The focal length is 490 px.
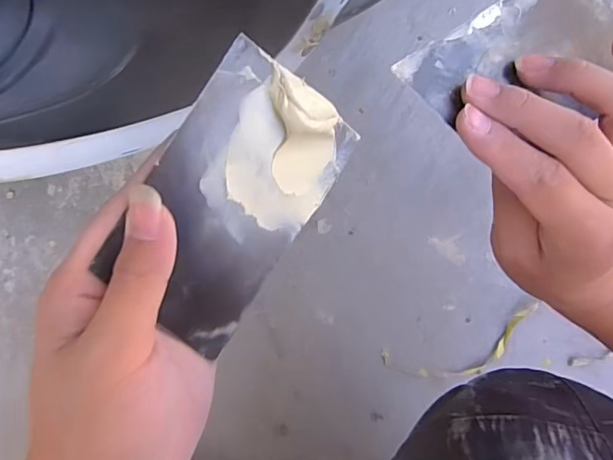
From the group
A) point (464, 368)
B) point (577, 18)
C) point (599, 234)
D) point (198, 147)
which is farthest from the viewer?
point (464, 368)

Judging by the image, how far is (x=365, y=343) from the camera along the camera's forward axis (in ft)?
1.917

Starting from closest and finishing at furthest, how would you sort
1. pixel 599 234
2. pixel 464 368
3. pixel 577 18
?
pixel 599 234
pixel 577 18
pixel 464 368

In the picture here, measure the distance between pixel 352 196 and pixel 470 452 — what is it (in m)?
0.387

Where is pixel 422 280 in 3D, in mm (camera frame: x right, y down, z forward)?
(138, 60, 580)

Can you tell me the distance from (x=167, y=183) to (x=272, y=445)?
1.574 feet

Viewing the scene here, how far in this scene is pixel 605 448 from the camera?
0.770 feet

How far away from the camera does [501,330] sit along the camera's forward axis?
58.1cm

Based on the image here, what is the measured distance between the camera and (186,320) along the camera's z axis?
0.718 ft

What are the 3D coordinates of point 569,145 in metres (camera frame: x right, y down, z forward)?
(0.113, -0.036, 0.208)

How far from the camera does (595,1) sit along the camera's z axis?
0.845 ft

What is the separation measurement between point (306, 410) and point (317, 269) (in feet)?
0.565

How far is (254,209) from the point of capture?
215 millimetres

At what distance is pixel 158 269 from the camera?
0.605ft

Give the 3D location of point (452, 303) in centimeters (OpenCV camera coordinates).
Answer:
(17.4, 8.8, 58.0)

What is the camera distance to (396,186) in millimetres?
587

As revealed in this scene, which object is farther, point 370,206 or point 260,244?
point 370,206

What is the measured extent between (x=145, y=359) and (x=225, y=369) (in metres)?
0.418

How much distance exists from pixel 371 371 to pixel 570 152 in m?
0.429

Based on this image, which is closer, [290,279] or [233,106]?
[233,106]

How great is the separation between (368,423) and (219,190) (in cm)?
46.9

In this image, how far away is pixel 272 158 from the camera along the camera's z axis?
211 millimetres

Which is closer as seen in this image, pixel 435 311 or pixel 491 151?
pixel 491 151
